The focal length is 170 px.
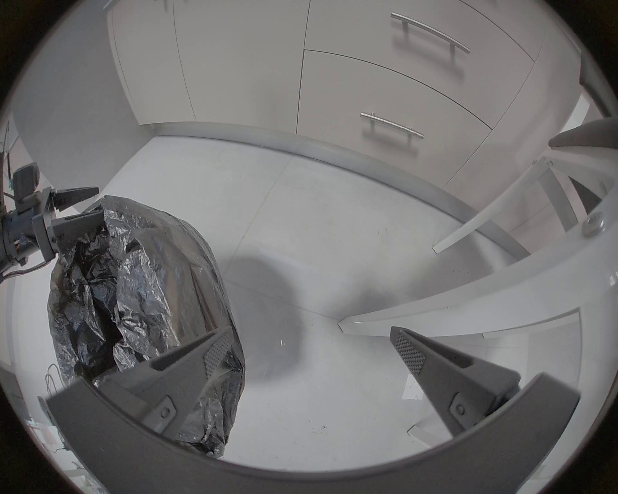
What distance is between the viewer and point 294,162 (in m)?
0.523

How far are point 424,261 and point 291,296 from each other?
37.2 cm

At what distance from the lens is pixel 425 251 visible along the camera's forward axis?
0.426 metres

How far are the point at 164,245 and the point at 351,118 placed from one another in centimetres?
44.5

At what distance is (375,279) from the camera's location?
37.5 centimetres

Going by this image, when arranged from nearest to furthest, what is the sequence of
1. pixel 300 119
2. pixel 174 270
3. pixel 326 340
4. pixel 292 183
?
1. pixel 174 270
2. pixel 326 340
3. pixel 300 119
4. pixel 292 183

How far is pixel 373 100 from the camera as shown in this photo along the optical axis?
0.924 feet

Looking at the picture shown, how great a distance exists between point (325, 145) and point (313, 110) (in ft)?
0.445

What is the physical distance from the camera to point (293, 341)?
0.302 m

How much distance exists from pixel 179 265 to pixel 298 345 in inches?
11.26

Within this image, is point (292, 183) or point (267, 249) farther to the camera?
point (292, 183)

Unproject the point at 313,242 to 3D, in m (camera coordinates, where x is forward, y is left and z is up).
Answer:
(0.401, -0.011, 0.010)

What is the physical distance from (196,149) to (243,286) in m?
0.590

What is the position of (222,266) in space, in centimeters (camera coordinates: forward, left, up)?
(35.1, 19.6, -4.3)

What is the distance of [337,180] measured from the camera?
50.6cm

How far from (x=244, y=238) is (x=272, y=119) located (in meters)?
0.343

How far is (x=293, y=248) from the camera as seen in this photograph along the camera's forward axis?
0.389m

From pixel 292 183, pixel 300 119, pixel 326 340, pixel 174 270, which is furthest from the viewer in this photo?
pixel 292 183

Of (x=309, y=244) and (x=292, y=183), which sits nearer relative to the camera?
(x=309, y=244)

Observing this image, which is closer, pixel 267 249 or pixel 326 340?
pixel 326 340

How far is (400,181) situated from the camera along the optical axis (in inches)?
19.52

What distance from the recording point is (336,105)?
0.320m

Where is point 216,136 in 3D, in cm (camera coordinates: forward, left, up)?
(54.1, 37.4, 44.5)
